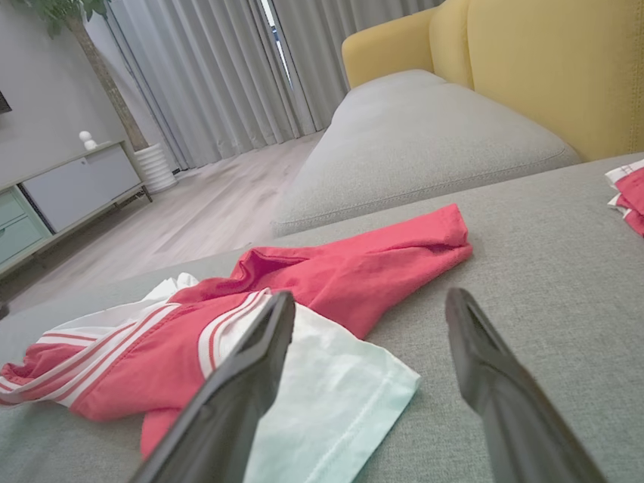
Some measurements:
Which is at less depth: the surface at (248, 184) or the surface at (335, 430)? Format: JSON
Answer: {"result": "surface at (335, 430)"}
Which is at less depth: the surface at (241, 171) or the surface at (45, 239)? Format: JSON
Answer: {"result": "surface at (45, 239)"}
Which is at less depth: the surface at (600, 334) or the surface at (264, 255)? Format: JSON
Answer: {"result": "surface at (600, 334)"}
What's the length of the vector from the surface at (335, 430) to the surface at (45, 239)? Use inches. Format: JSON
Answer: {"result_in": 99.3}
